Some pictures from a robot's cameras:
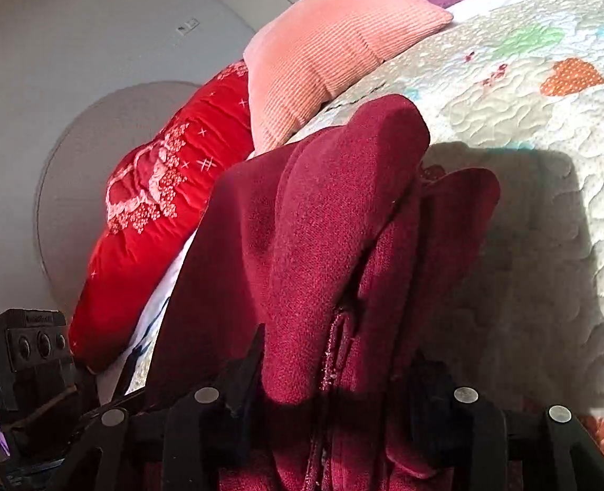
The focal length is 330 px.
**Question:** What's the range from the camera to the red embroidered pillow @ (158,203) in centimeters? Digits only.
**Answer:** 65

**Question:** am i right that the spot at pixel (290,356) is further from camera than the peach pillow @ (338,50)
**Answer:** nope

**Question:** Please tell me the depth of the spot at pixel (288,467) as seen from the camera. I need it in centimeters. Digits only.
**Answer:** 8

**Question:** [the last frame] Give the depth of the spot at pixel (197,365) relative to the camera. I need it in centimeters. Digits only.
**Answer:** 15

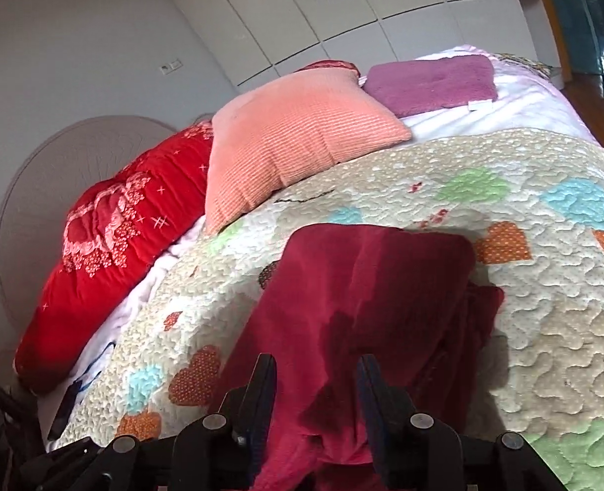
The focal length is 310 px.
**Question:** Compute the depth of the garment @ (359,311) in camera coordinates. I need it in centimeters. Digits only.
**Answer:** 20

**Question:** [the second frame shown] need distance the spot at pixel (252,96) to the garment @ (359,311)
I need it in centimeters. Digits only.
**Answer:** 59

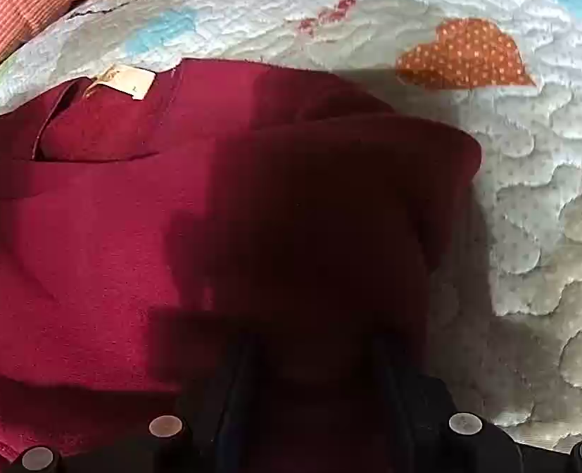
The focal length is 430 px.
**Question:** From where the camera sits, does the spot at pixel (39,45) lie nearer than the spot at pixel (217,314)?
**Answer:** nope

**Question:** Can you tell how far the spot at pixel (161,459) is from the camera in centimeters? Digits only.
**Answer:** 7

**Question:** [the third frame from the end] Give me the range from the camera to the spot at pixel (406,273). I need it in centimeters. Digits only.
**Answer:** 9

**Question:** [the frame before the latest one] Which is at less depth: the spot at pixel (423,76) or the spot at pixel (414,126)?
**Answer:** spot at pixel (414,126)

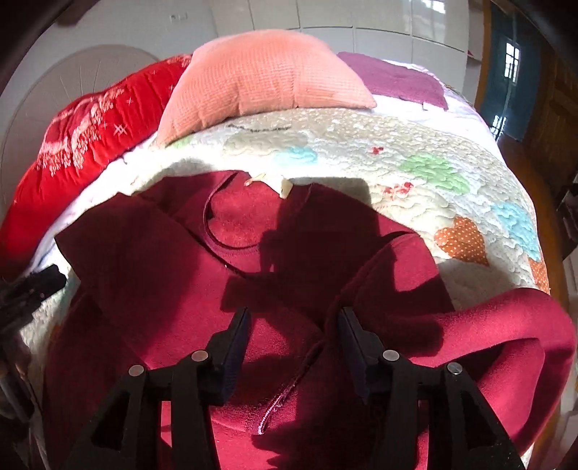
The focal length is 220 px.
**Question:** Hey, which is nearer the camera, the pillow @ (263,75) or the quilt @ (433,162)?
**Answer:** quilt

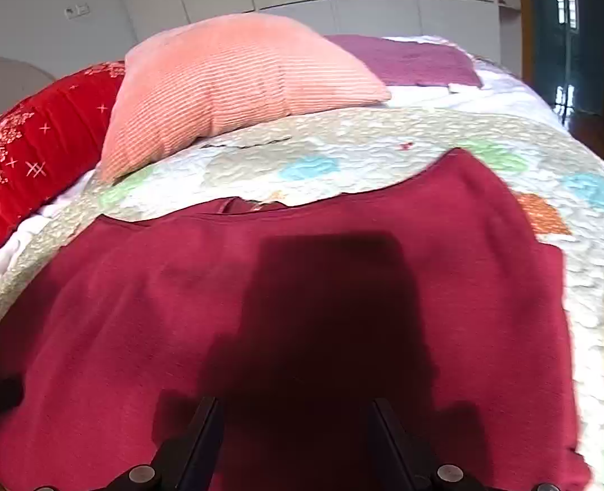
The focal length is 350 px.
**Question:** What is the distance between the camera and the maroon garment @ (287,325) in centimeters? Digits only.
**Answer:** 16

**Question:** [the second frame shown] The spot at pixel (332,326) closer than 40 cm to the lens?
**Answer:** yep

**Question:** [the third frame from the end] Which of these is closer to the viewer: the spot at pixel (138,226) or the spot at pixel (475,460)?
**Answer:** spot at pixel (475,460)

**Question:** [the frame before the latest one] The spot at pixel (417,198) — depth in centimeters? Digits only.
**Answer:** 19

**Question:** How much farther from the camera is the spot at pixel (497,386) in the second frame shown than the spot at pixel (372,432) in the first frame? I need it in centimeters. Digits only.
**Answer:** 8

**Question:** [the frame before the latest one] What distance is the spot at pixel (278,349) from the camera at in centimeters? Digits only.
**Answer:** 12

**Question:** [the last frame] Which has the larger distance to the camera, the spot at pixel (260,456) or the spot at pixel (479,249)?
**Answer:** spot at pixel (479,249)

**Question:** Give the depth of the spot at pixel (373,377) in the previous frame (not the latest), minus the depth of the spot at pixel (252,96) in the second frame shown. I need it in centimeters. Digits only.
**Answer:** -56

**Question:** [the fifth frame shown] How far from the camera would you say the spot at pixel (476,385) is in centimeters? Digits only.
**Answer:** 12

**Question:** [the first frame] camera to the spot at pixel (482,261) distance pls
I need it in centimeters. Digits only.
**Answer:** 17

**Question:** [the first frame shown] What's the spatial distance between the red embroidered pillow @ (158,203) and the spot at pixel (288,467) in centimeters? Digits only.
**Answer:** 67

